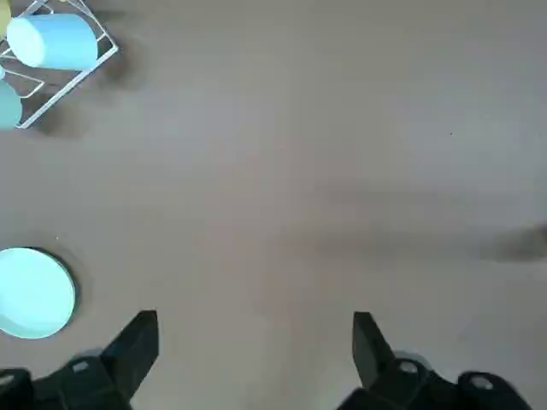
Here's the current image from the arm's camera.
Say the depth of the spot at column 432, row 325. Its depth is about 65.2 cm.
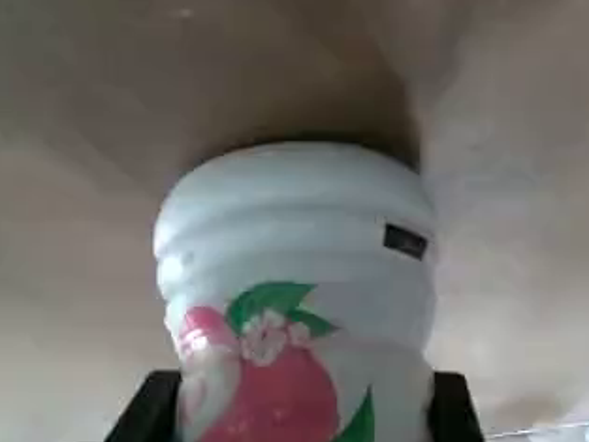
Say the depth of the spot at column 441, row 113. Its depth is about 14.0 cm.
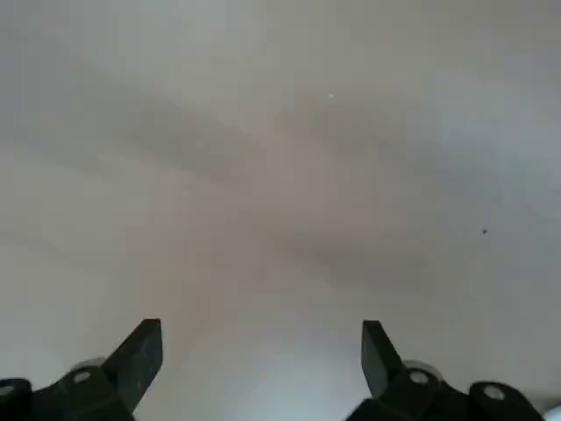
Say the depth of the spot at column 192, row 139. Its depth is about 27.7 cm.
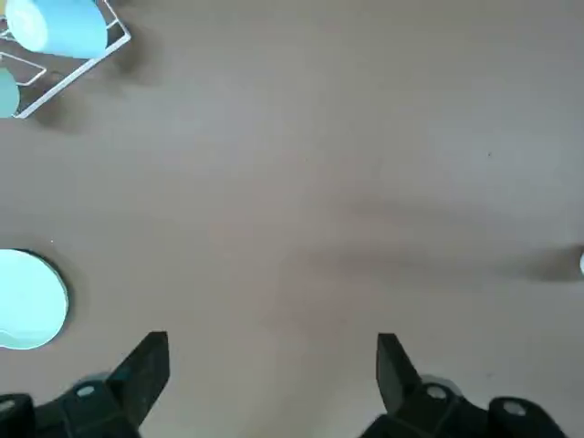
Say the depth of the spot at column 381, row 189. Its depth is about 58.9 cm.
